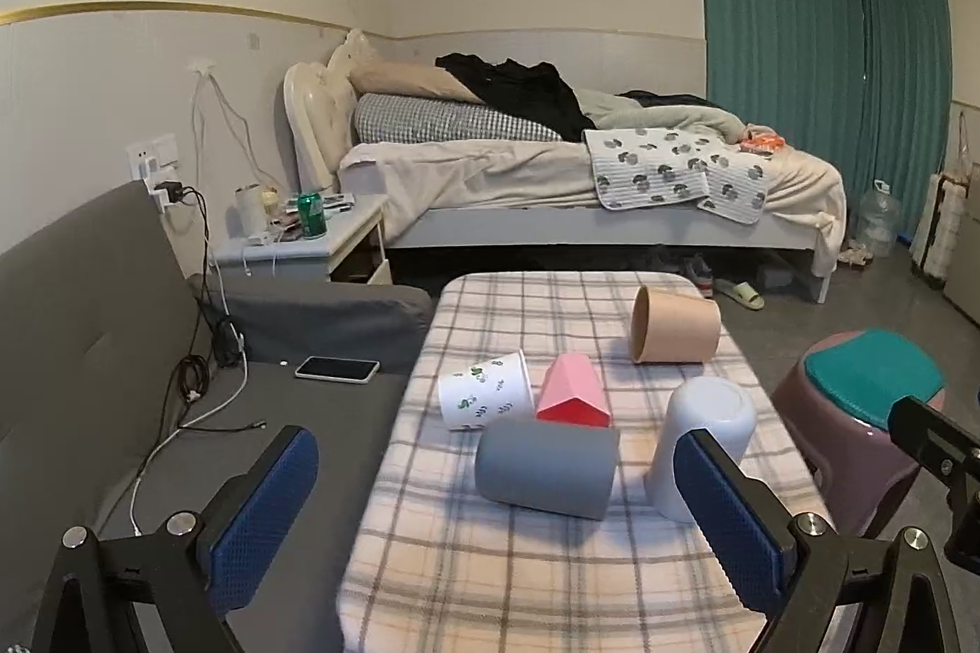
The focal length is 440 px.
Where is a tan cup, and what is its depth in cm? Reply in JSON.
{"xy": [674, 328], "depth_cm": 43.4}
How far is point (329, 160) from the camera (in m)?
1.453
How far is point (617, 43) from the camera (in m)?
2.375
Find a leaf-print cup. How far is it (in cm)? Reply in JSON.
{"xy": [492, 390], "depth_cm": 37.4}
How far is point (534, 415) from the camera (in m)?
0.365
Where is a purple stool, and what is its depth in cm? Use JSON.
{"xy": [848, 450], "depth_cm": 41.0}
